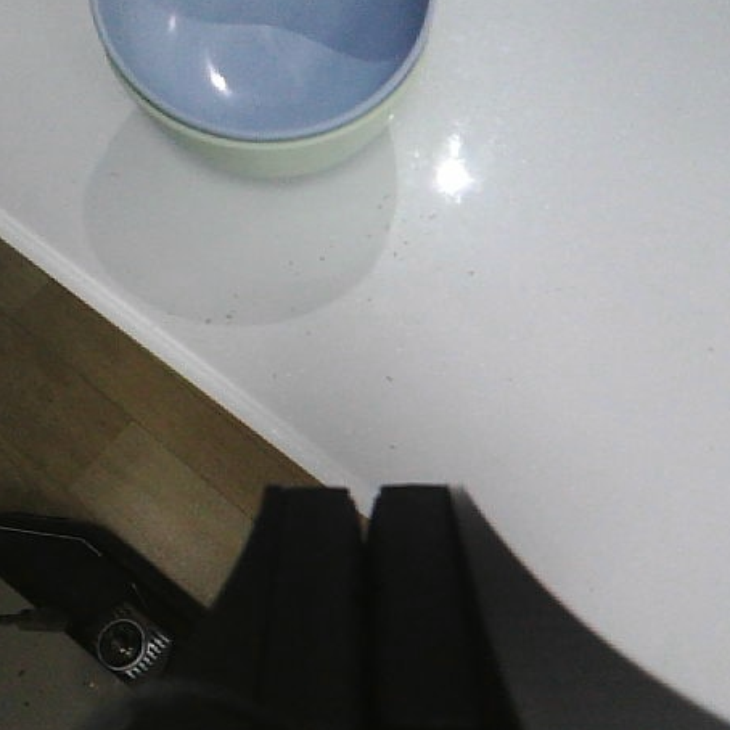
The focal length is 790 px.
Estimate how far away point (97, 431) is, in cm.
116.1
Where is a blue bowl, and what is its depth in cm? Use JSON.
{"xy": [246, 52], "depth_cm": 36.4}
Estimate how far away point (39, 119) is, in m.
0.37
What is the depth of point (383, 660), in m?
0.08
